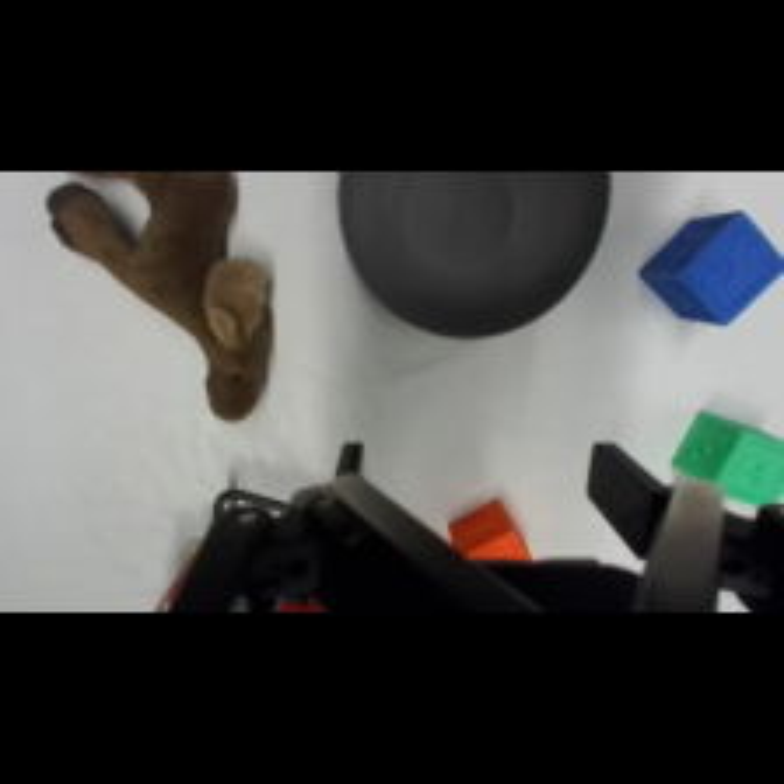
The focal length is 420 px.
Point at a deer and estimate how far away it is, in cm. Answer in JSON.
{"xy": [190, 267], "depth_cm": 29.4}
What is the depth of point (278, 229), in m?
0.330
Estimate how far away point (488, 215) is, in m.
0.326
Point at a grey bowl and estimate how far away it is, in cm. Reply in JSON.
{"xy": [474, 246], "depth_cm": 33.2}
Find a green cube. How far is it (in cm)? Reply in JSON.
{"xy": [736, 460], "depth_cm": 33.3}
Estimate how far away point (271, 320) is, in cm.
34.3
